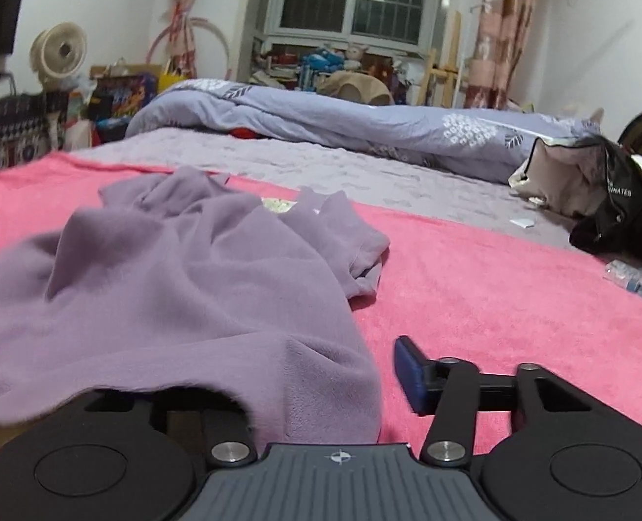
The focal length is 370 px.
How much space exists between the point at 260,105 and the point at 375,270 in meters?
0.914

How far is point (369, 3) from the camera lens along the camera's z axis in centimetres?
263.1

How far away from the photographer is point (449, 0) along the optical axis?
1996mm

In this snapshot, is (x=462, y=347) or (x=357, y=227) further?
(x=357, y=227)

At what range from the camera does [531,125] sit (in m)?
1.100

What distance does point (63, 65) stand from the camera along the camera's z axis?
1100 mm

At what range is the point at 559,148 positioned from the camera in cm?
66.0

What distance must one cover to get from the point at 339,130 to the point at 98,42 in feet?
6.177

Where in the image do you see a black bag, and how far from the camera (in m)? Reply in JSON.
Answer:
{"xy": [622, 204], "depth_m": 0.503}

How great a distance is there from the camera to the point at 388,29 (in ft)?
8.945

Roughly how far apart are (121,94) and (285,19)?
5.787 ft

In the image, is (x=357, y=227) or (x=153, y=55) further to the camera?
(x=153, y=55)

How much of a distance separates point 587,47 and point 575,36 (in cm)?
17.4

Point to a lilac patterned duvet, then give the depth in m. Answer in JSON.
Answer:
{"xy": [381, 125], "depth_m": 1.046}

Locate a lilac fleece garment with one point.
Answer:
(175, 292)

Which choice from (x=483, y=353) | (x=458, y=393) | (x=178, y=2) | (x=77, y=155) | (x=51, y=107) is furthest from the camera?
(x=178, y=2)

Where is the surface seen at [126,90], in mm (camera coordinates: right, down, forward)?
(-1129, -971, 1741)

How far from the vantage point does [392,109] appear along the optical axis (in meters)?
1.084

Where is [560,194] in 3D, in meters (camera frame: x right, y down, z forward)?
(0.614, -0.172, 0.790)

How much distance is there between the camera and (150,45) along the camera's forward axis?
2.224 metres

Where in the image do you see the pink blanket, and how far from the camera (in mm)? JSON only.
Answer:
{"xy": [504, 292], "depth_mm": 368}
